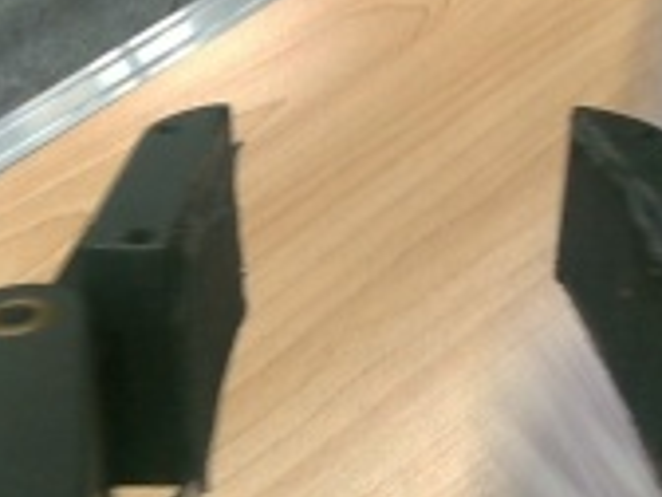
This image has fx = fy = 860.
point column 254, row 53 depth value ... 34.7 cm.
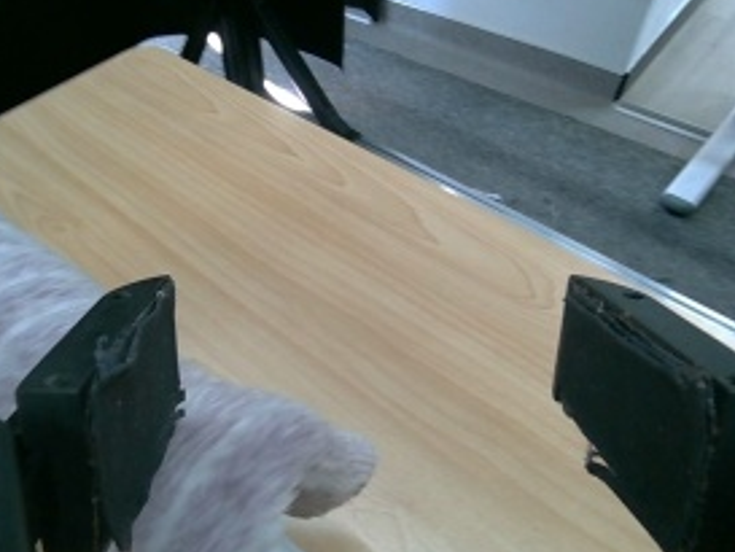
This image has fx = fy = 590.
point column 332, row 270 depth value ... 37.8 cm.
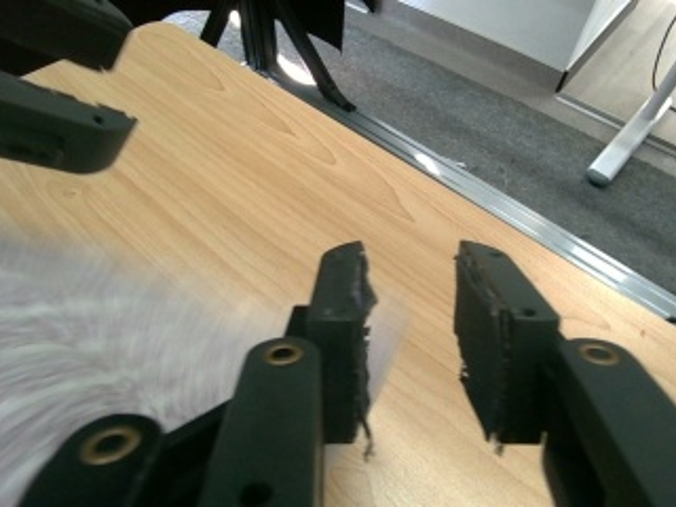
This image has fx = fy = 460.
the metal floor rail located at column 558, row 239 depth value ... 111.6 cm.
